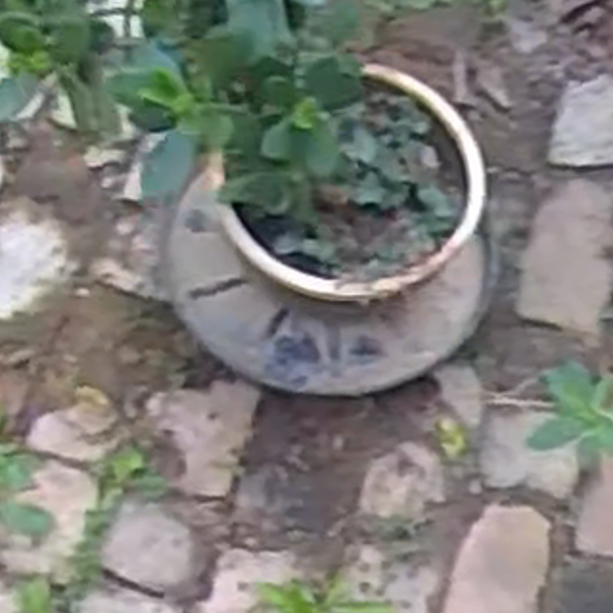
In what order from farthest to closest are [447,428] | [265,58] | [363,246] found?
[447,428], [363,246], [265,58]

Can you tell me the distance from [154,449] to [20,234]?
32.3 centimetres

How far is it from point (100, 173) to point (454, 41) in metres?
0.52

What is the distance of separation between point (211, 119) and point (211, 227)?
1.745ft

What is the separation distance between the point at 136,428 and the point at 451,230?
15.74 inches

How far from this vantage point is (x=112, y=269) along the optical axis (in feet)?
5.29

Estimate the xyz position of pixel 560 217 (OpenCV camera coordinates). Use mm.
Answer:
(302, -106, 1682)

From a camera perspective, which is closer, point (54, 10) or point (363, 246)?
point (54, 10)

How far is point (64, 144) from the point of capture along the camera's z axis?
1722 millimetres

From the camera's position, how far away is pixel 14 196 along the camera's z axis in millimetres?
1676

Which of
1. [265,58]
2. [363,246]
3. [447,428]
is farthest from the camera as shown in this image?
[447,428]

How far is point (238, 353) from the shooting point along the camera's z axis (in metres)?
1.50

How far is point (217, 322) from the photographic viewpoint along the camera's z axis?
152.2 cm

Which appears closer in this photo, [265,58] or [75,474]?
[265,58]

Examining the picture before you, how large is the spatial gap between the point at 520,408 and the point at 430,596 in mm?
237

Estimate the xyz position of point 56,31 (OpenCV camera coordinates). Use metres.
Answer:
(-0.202, -0.223, 1.144)

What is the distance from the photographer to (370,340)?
4.946ft

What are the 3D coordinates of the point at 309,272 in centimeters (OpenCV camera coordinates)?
(0.3, -3.3, 138.1)

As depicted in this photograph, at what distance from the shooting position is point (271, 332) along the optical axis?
1508 mm

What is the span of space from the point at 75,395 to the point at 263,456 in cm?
21.4

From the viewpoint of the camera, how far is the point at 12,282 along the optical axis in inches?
63.39

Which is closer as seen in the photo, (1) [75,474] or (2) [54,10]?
(2) [54,10]

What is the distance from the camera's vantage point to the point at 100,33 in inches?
44.43
